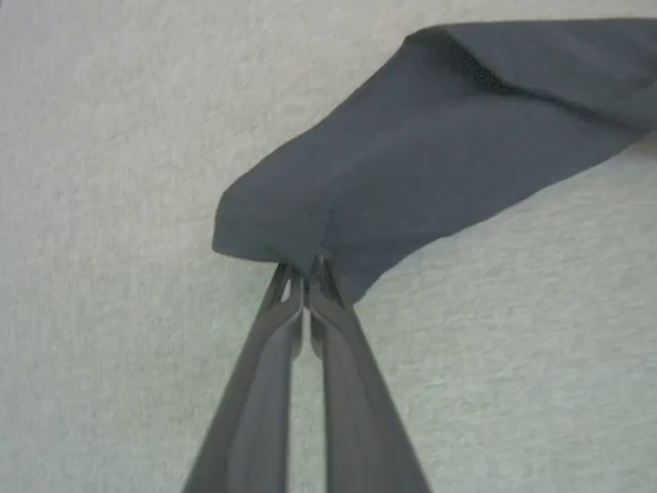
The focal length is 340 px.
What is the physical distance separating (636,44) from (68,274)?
329 mm

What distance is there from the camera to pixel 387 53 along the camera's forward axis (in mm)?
185

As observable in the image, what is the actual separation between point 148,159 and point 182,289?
0.265ft

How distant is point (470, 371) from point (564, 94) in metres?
0.141

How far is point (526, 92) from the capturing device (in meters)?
0.171

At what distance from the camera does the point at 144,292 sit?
177mm

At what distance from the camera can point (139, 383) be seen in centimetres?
17.2

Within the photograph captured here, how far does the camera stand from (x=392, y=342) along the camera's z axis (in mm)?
168

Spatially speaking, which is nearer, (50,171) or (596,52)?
(596,52)

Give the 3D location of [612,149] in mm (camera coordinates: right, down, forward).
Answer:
(138, -48, 172)

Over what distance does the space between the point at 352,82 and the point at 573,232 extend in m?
0.134

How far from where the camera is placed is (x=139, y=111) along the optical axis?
0.193 meters

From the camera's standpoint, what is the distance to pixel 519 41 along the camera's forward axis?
6.66 inches

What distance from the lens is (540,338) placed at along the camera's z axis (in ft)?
0.543

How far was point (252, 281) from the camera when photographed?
0.567ft

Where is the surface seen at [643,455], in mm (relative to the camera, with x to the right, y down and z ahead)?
(145, 97, 162)

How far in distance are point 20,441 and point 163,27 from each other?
10.61 inches

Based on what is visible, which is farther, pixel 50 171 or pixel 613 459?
pixel 50 171

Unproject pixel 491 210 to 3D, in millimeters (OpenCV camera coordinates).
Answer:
(79, -18, 172)

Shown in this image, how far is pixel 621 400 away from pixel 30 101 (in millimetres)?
387
